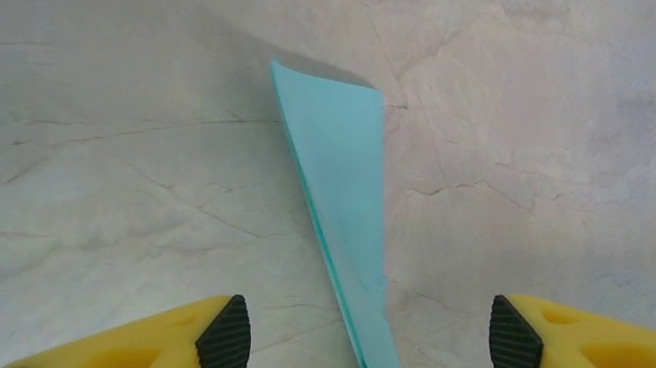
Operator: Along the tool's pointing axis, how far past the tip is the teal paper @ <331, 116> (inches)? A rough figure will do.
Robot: 5 inches.
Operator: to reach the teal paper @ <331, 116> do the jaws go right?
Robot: No.
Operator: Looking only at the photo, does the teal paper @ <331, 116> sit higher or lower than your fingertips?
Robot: Higher.
